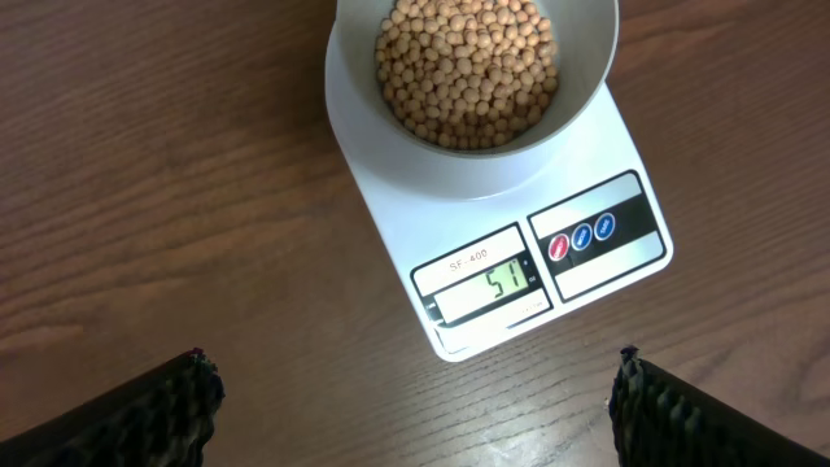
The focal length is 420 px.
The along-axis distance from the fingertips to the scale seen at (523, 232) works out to 145 millimeters.
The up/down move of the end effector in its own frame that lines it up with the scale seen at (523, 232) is 33 millimeters down.
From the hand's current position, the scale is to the right.
